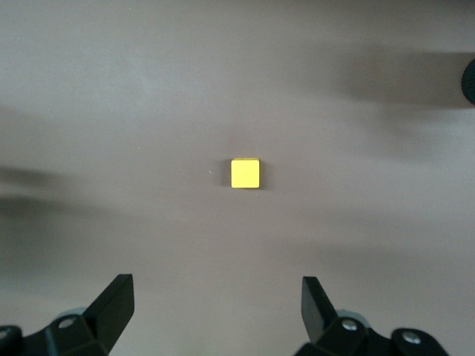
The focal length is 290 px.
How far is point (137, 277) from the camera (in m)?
0.610
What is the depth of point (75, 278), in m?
0.619
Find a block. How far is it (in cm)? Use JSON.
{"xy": [245, 168], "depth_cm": 51.2}
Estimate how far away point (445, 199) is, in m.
0.548
